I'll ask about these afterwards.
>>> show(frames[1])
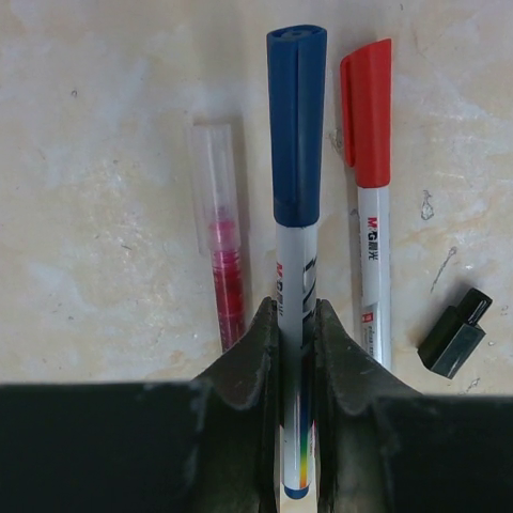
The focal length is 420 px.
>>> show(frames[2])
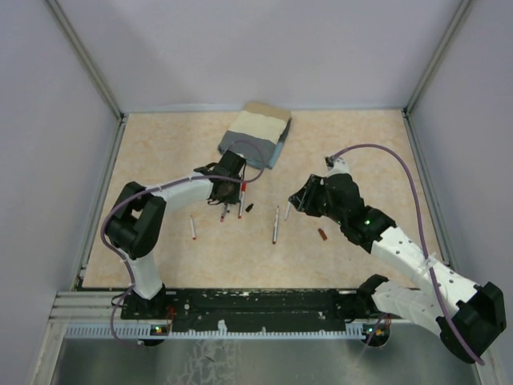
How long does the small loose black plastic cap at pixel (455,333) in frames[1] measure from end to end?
That's around 3.3 cm.
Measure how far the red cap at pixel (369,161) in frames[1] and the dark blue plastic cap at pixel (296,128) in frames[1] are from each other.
The distance is about 5.0 cm.
